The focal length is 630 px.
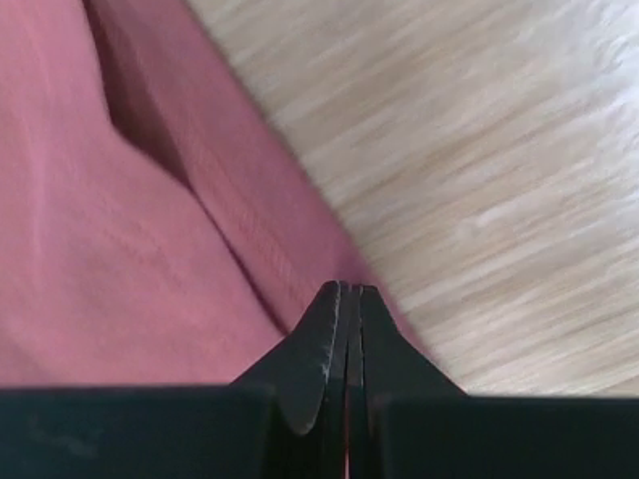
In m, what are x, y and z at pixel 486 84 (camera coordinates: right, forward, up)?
(0.036, 0.134, 0.033)

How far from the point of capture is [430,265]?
5.93 inches

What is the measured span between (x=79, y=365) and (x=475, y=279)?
0.11m

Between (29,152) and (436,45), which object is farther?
(29,152)

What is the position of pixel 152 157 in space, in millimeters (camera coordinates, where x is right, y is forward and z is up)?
(-40, 155, 20)

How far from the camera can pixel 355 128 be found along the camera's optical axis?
14.3 cm

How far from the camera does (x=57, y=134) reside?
15.5 centimetres

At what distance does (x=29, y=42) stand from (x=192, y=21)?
4.0 cm

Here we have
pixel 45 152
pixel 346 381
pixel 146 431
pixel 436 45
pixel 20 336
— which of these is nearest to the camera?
pixel 146 431

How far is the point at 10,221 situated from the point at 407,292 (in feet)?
0.34

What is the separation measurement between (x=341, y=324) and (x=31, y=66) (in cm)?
9.8

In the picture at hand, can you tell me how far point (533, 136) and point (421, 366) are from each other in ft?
0.22

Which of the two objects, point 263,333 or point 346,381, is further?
point 263,333

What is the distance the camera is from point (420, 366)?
9.5 cm

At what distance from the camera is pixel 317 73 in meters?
0.14

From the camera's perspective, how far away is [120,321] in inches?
6.71

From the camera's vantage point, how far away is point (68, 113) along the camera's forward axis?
0.15m

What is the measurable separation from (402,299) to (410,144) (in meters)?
0.04

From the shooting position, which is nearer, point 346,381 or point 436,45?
point 346,381

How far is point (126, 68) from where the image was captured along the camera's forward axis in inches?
5.86

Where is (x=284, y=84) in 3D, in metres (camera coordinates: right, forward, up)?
(-0.008, 0.143, 0.035)

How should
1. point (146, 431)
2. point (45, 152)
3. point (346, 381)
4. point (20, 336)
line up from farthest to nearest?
point (20, 336) > point (45, 152) > point (346, 381) > point (146, 431)

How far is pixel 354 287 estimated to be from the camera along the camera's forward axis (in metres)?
0.14
